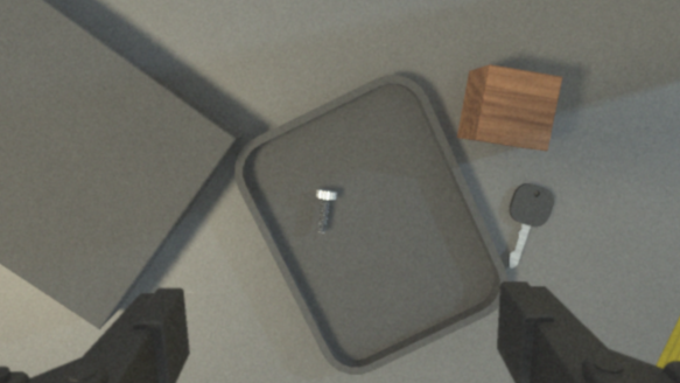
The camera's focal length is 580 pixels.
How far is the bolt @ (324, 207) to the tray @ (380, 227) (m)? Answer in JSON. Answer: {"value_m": 0.038}
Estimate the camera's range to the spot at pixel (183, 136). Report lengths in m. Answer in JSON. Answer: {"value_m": 0.311}
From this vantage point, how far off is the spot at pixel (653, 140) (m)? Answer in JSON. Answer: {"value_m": 0.362}
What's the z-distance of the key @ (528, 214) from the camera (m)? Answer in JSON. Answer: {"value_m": 0.359}
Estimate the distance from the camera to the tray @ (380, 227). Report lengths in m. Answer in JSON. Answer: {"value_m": 0.355}
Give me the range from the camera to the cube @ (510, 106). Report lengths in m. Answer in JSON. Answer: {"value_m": 0.313}
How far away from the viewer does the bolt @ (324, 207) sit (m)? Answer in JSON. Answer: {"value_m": 0.343}
